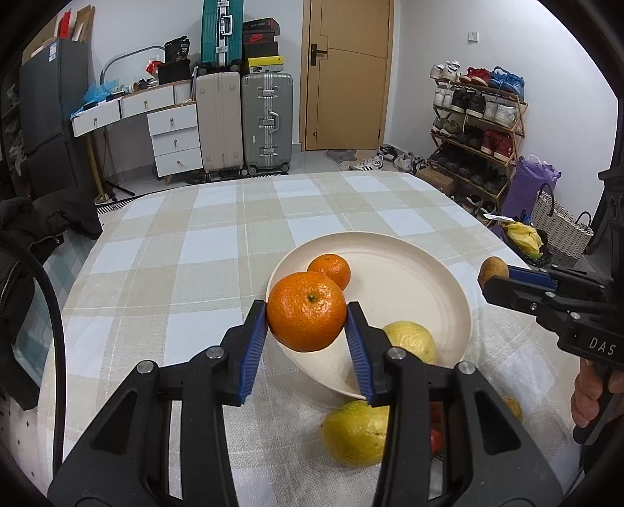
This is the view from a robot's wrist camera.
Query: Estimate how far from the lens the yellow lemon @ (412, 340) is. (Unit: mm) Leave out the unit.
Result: 158
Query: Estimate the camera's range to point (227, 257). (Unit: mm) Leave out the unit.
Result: 323
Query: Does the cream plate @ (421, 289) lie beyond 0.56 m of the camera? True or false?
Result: False.
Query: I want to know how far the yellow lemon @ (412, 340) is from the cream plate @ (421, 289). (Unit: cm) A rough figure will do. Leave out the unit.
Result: 13
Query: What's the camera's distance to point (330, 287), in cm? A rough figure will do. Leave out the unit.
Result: 12
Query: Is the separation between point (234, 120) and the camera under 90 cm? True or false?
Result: False.
